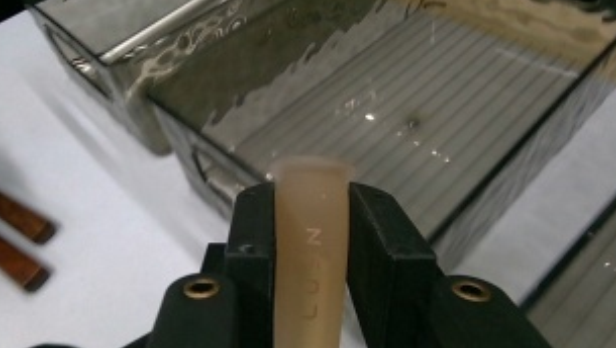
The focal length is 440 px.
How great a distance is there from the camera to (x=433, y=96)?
0.30 meters

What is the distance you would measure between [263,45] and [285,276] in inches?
8.07

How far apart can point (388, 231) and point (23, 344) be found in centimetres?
22.5

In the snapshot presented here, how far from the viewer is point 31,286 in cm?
22.7

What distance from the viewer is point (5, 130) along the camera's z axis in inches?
12.67

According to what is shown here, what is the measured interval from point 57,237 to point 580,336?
0.28 m

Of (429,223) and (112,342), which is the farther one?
(429,223)

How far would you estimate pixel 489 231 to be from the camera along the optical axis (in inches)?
9.26

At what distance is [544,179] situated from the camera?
0.25 metres

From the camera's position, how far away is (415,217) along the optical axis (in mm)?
244

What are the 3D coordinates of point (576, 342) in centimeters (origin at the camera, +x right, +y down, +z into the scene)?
(11.5, 7.3, 19.7)

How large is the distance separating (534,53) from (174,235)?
0.896ft

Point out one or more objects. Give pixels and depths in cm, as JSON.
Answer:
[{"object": "translucent beige handle", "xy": [308, 278], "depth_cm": 8.3}]

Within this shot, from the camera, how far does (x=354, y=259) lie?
87 millimetres

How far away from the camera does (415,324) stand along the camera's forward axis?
0.07m

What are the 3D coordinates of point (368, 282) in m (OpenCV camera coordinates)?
(0.011, 0.019, 0.080)

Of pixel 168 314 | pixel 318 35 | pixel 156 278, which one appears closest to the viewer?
pixel 168 314
